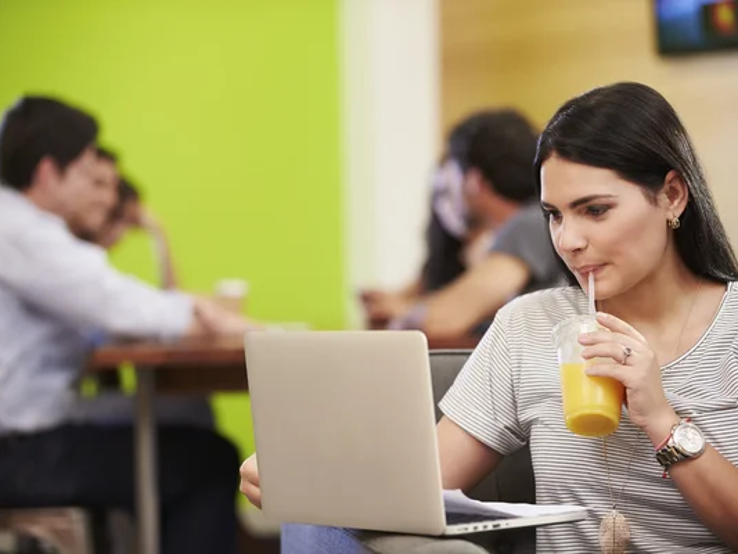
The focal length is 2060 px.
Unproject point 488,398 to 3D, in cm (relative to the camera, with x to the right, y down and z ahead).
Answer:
(17, 17, 295)

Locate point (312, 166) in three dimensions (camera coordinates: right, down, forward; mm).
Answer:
(-238, -461, 8627)

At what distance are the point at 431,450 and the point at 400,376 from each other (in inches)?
3.6

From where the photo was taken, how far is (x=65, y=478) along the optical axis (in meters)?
4.97

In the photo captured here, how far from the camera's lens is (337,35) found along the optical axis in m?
8.67

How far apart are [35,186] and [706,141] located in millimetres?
2515

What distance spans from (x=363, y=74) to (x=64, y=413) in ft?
12.4

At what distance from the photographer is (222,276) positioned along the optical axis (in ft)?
27.7

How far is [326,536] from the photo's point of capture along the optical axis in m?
2.85

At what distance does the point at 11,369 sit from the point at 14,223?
0.36 m

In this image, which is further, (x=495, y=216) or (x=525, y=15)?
(x=525, y=15)

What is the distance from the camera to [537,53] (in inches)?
310

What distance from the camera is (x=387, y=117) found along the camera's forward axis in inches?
344

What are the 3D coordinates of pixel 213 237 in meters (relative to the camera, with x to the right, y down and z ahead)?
(-0.63, -0.16, 8.41)

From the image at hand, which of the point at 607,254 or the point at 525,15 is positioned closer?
the point at 607,254

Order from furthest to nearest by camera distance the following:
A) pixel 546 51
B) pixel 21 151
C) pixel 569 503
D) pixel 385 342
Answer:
pixel 546 51 → pixel 21 151 → pixel 569 503 → pixel 385 342

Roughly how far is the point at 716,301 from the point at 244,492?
0.71m

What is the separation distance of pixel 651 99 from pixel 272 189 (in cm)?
578

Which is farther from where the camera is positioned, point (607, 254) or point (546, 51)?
point (546, 51)

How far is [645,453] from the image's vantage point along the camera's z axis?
2773 mm

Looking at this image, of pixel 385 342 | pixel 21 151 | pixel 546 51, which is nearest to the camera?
pixel 385 342

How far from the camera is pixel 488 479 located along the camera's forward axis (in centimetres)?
321

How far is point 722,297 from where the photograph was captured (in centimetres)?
287
